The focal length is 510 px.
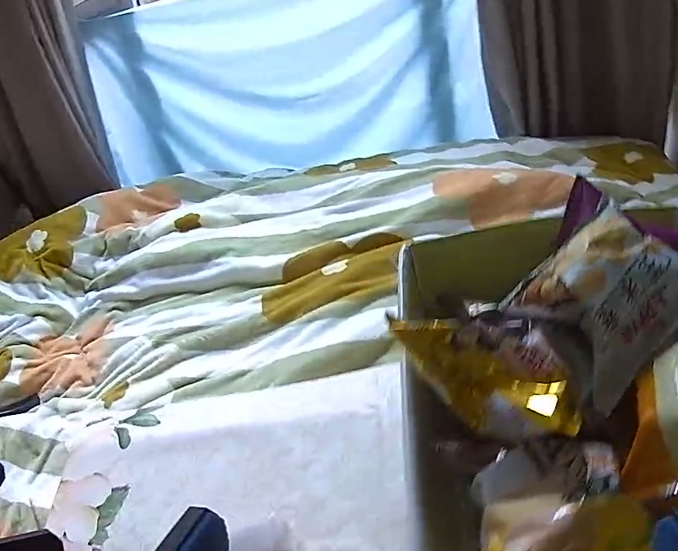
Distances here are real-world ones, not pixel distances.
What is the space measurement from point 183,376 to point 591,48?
1347 mm

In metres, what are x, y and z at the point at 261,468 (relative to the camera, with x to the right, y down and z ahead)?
(-0.072, 0.165, 0.420)

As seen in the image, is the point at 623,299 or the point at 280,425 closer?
the point at 623,299

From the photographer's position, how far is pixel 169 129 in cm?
161.8

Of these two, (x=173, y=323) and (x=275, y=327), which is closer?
(x=275, y=327)

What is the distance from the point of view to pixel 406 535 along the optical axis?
0.331m

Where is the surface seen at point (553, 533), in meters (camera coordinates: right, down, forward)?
(0.089, 0.108, 0.180)

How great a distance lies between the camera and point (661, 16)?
1.066m

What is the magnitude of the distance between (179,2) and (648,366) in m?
1.621

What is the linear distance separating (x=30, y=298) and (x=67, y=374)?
12.27 inches

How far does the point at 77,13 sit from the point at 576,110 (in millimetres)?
1621

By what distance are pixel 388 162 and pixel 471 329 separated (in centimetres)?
109.8

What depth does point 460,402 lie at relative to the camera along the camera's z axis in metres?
0.250

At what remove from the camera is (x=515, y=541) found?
0.188 m

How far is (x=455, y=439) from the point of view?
0.837 ft

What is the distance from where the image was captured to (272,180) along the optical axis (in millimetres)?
1358

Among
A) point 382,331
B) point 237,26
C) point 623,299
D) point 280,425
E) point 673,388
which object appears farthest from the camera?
point 237,26

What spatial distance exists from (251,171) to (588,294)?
1528mm

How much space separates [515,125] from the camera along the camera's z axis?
1387 millimetres

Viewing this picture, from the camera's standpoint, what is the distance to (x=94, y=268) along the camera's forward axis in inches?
47.79

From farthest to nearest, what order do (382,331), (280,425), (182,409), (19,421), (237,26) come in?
(237,26)
(19,421)
(382,331)
(182,409)
(280,425)

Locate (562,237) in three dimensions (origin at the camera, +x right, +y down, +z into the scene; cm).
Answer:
(17.5, -3.4, 37.6)

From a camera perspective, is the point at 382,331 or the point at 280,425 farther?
the point at 382,331
